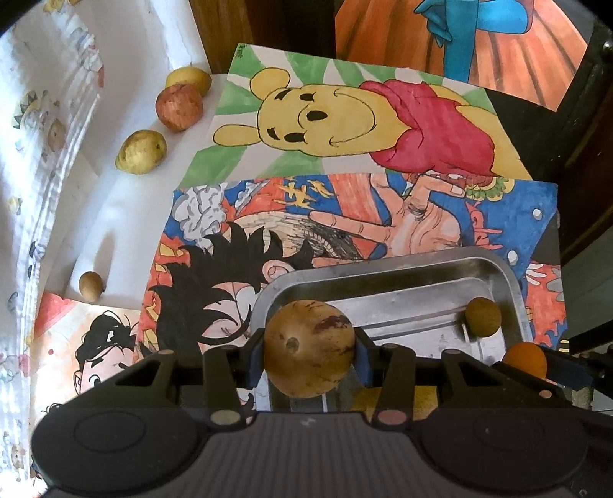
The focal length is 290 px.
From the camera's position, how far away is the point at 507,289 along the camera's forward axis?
17.6 centimetres

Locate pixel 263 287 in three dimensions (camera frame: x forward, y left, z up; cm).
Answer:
(21.1, 3.4, -1.6)

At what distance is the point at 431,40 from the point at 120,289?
0.664 metres

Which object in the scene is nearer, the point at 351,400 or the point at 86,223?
the point at 351,400

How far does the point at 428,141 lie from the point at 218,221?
22.7 cm

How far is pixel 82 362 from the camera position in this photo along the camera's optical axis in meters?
0.189

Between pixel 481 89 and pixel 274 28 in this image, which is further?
pixel 274 28

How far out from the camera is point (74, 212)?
0.744 feet

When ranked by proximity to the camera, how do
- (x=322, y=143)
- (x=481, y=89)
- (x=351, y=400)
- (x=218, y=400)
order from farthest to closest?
(x=481, y=89)
(x=322, y=143)
(x=351, y=400)
(x=218, y=400)

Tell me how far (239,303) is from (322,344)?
105 mm

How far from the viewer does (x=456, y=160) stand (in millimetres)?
243

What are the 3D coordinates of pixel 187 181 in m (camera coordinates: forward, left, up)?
(0.263, 0.123, 0.086)

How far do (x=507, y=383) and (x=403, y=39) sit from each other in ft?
2.034

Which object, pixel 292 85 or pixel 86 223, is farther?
pixel 292 85

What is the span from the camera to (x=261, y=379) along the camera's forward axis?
0.171 m

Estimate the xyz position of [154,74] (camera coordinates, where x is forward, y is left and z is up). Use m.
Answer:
(0.291, 0.219, 0.272)

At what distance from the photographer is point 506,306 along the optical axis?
0.572ft

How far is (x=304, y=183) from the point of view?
0.749ft

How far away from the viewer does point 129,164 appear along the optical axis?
0.819 feet

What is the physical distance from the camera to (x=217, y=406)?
6.3cm

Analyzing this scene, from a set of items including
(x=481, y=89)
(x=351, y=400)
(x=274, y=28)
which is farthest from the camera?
(x=274, y=28)

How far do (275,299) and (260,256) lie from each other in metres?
0.045

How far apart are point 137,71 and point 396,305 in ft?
1.355
